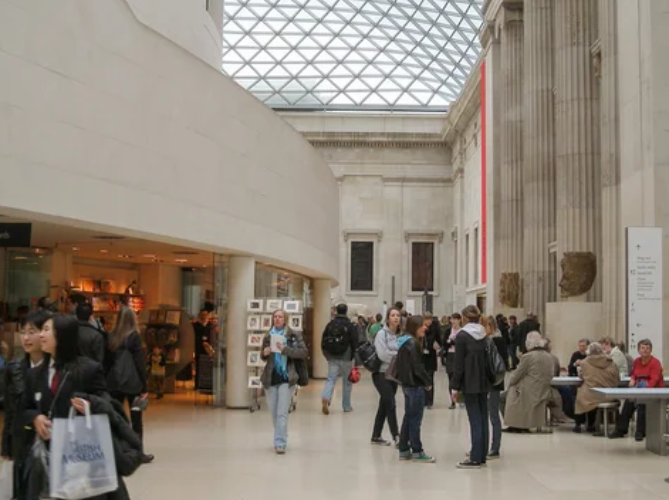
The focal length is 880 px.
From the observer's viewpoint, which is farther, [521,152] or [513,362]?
[521,152]

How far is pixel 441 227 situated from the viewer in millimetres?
56098

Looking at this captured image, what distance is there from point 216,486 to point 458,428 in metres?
6.15

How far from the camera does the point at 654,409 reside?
11.7 meters

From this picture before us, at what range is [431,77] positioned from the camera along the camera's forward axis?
6136 centimetres

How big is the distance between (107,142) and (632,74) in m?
11.1

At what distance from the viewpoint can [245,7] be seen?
6335cm

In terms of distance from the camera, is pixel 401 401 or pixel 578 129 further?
pixel 578 129

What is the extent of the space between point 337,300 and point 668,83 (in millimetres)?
34995

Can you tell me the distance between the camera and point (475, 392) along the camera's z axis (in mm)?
10203

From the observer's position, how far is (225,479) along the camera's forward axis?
30.6 ft

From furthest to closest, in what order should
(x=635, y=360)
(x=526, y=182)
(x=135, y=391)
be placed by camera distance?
(x=526, y=182), (x=635, y=360), (x=135, y=391)

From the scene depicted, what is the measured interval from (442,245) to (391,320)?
1749 inches

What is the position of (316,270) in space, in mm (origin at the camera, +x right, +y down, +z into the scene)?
(-479, 537, 22956)

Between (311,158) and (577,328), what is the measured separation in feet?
26.2

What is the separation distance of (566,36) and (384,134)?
30.8 meters

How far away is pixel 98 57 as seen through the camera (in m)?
11.2

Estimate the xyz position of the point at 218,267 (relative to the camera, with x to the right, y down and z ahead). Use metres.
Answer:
(-2.21, 0.34, 16.75)

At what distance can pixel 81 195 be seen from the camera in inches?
425

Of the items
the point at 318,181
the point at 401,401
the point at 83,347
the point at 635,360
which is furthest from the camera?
the point at 318,181

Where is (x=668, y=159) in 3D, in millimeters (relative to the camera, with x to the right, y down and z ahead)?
(6385, -1725, 16690)

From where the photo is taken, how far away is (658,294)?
15.6 m

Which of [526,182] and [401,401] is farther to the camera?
[526,182]
